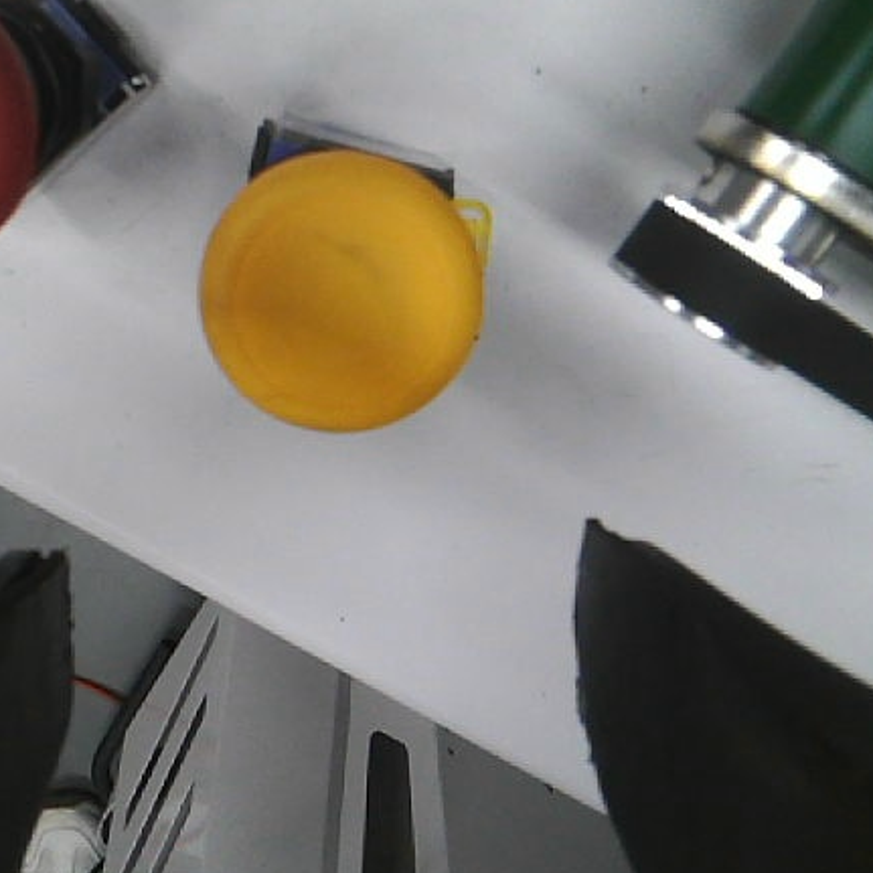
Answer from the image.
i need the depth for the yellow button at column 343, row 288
It's 13.0cm away.

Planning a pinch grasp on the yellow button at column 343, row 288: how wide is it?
Looks like 3.7cm.

